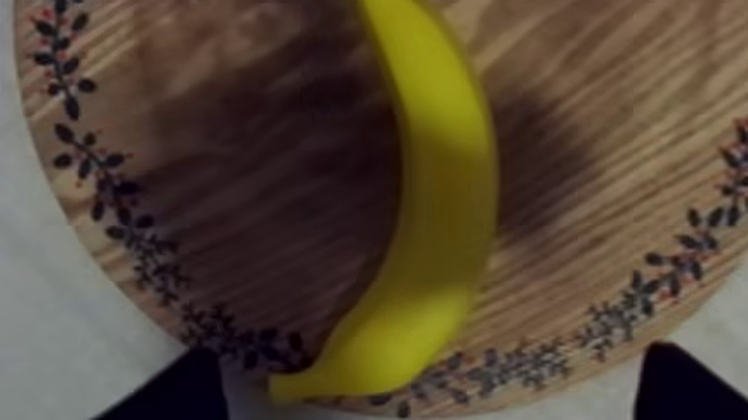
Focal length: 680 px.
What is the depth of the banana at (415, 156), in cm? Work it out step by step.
Physical size ~ 12.4 cm
Edge pixels: (364, 394), (445, 21)
Size in the image = sqrt((445 - 364)**2 + (394 - 21)**2) = 382 px
Distance = focal length * physical size / size in the image = 680 * 12.4 / 382 = 22.1 cm
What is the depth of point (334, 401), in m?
0.24
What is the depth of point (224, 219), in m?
0.23
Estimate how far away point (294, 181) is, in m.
0.23
